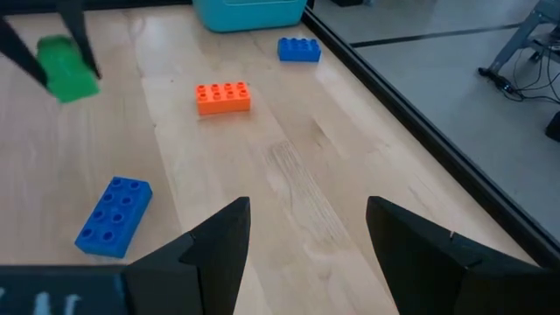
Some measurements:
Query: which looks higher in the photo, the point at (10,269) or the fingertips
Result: the fingertips
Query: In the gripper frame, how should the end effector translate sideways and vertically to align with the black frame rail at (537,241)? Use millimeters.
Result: 235 to the right; 113 down
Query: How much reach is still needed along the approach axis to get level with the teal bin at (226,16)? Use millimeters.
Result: 383
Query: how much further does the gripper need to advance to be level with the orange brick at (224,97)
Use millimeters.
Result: 238
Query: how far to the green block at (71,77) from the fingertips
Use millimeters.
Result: 220
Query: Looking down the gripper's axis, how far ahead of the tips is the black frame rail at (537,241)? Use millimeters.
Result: 129
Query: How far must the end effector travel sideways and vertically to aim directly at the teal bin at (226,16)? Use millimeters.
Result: 96 to the left; 110 up
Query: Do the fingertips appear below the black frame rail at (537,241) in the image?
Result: no
